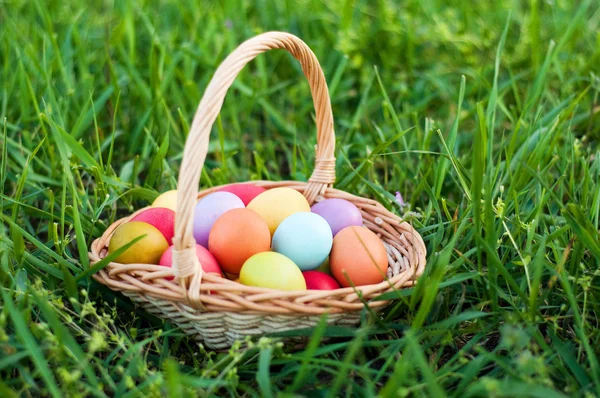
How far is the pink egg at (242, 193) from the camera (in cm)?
93.5
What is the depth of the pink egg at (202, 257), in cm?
82.4
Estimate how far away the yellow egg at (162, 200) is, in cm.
91.1
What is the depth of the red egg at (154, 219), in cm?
87.0
